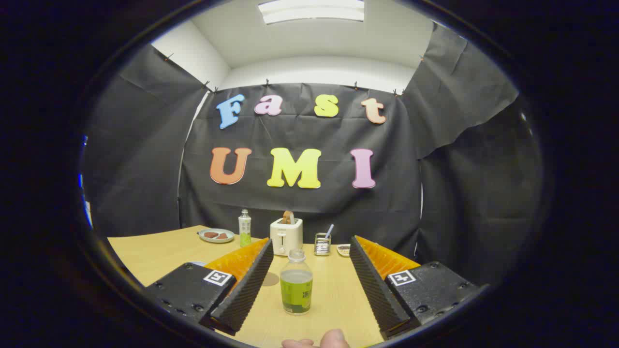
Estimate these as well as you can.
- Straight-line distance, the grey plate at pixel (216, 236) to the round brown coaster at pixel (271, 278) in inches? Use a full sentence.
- The Euclidean distance from the grey plate at pixel (216, 236) to the round brown coaster at pixel (271, 278) measures 18.2 in.
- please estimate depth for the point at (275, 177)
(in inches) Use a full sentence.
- The point at (275, 177) has a depth from the camera of 37.7 in.
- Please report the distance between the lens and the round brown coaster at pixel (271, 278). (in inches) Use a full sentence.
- The estimated depth of the round brown coaster at pixel (271, 278) from the camera is 14.9 in.
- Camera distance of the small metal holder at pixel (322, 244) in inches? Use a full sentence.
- The distance from the camera to the small metal holder at pixel (322, 244) comes out to 25.3 in.
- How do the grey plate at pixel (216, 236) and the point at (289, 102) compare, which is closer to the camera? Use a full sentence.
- Of the grey plate at pixel (216, 236) and the point at (289, 102), the shallower in depth is the grey plate at pixel (216, 236).
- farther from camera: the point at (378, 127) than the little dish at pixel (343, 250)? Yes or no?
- Yes
